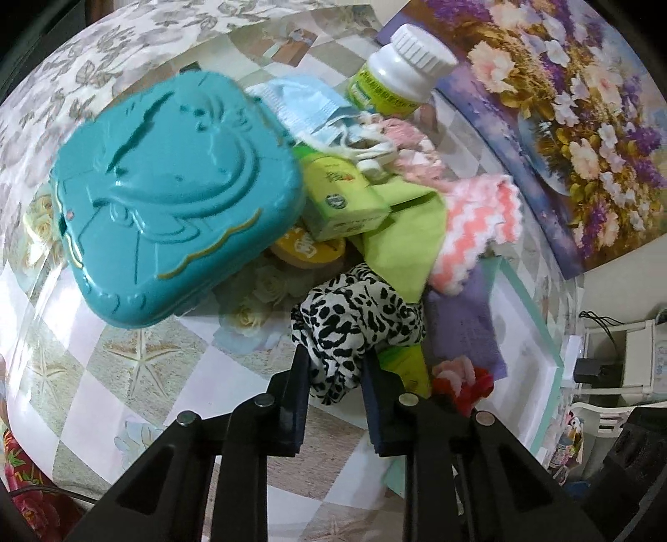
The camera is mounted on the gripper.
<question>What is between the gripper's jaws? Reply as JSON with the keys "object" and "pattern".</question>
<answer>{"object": "cloth", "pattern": "black and white animal print"}</answer>
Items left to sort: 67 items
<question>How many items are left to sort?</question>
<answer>67 items</answer>
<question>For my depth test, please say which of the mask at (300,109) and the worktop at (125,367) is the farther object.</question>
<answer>The mask</answer>
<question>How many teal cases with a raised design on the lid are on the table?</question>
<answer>Just one</answer>
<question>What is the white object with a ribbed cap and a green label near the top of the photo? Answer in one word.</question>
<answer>Bottle</answer>
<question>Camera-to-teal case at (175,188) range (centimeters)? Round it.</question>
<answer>Around 5 cm</answer>
